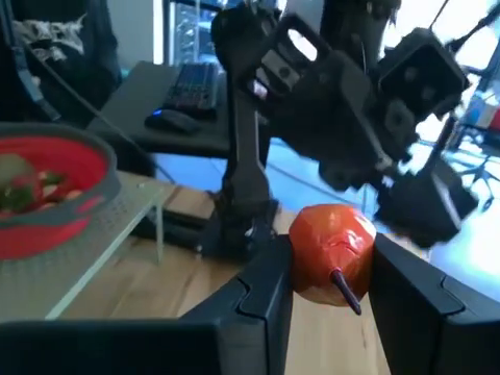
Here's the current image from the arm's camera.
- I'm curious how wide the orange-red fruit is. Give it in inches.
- about 0.9 inches
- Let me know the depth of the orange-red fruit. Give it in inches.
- about 3.4 inches
